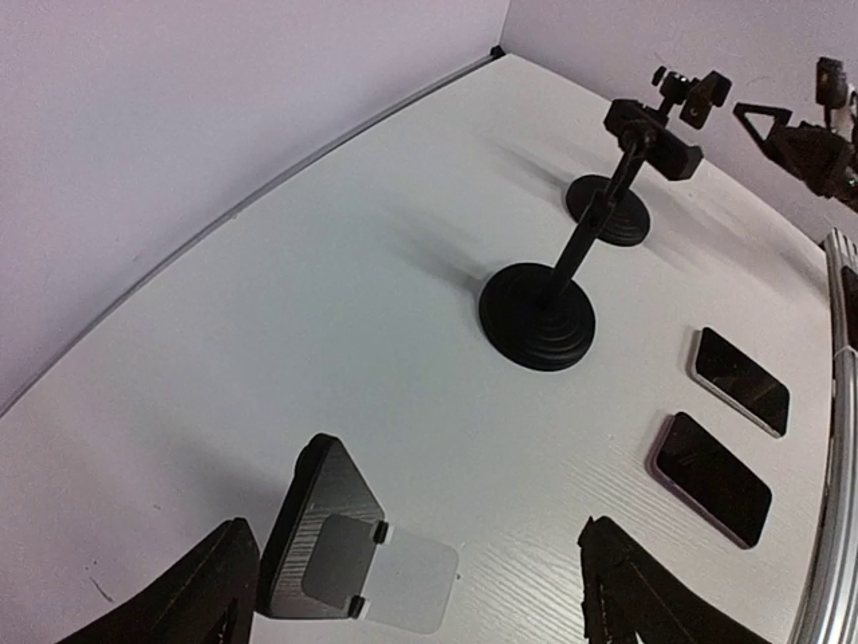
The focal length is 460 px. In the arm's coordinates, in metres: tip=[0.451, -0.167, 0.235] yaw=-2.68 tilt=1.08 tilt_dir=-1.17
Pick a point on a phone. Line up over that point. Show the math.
Phone: at (689, 462)
Going straight down, the gripper lands at: (379, 586)
Gap right in the picture ~ 0.268 m
Gap up in the picture ~ 0.085 m
Picture right, in the arm's axes = (cos(yaw), sin(yaw)) = (cos(-2.68), sin(-2.68)) = (-0.895, -0.445)
Picture up, in the arm's axes = (-sin(yaw), cos(yaw)) = (0.445, -0.895)
Move = gap right * picture right + gap up * picture up = 0.268 * (-0.895, -0.445) + 0.085 * (0.445, -0.895) = (-0.202, -0.195) m
Target = tip + move = (0.451, -0.167) + (-0.202, -0.195) = (0.249, -0.362) m
Distance to move = sqrt((-0.202)**2 + (-0.195)**2) = 0.281 m
Lined up to begin with (within 0.02 m)? 0.281 >= 0.02, so no
